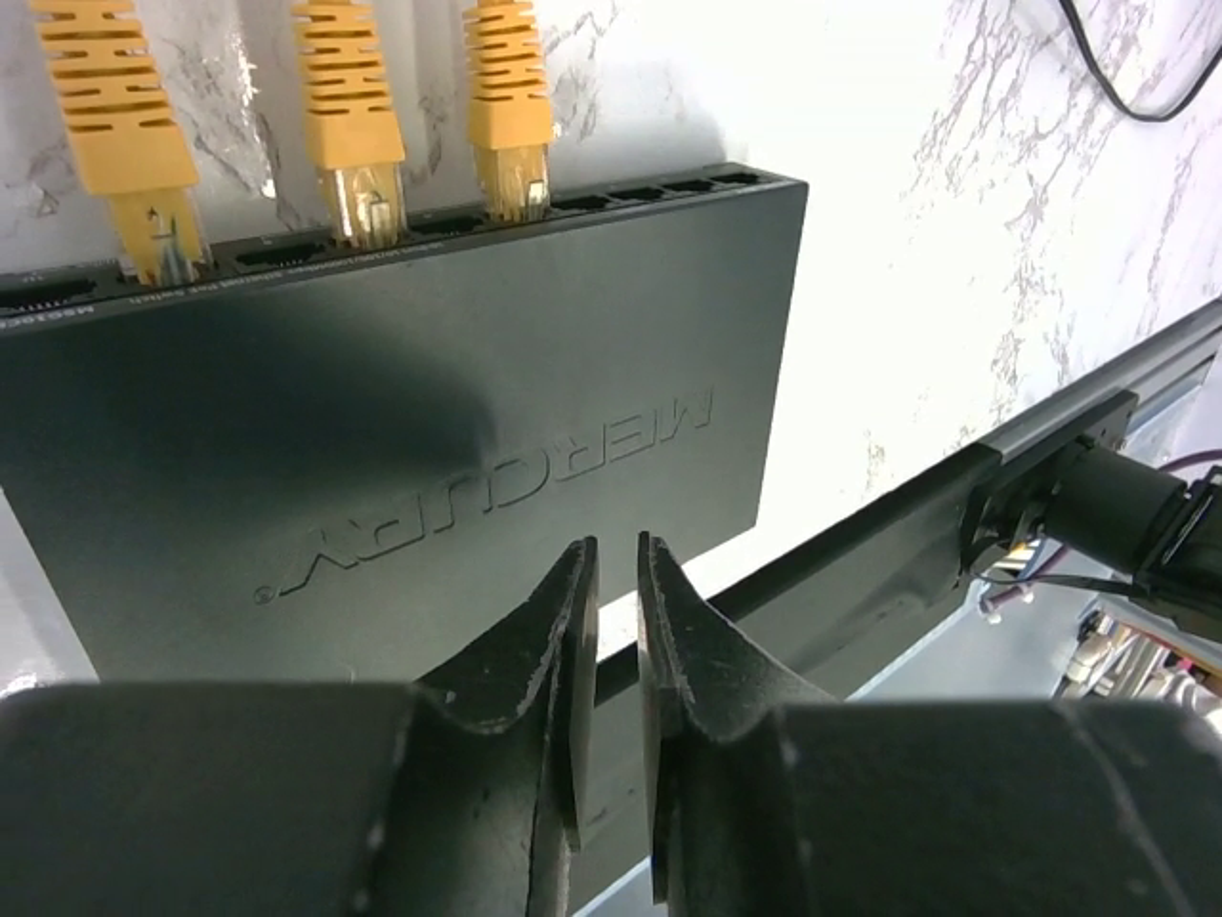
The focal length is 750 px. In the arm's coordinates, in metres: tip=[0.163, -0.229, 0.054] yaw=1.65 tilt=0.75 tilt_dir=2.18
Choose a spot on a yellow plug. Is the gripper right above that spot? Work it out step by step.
Yellow plug: at (125, 138)
Where the gripper would land: (548, 506)
Error right in the picture ≈ -0.059 m
Error up in the picture ≈ 0.080 m
Picture right, in the arm's axes = (cos(yaw), sin(yaw)) = (cos(1.65), sin(1.65)) = (-0.079, 0.997)
Picture up, in the arm's axes = (-sin(yaw), cos(yaw)) = (-0.997, -0.079)
Move = error right · picture right + error up · picture up = -0.059 · (-0.079, 0.997) + 0.080 · (-0.997, -0.079) = (-0.075, -0.065) m
New position = tip + move = (0.163, -0.229) + (-0.075, -0.065) = (0.088, -0.294) m
Length of the move = √((-0.075)² + (-0.065)²) = 0.099 m
Lined up (within 0.02 m)? 0.099 ≥ 0.02, so no
